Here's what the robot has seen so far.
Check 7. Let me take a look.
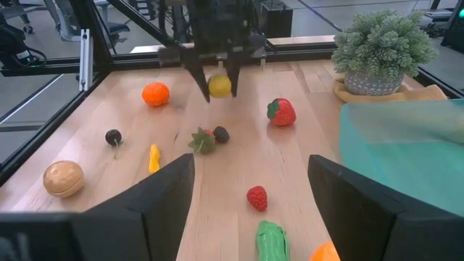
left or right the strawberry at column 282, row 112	Right.
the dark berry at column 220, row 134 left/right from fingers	Left 1 inch.
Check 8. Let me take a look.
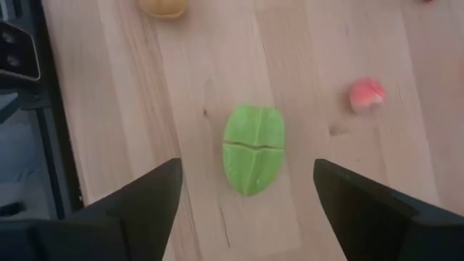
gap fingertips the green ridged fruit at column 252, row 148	3 inches.
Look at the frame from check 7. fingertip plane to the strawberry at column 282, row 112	10 inches.
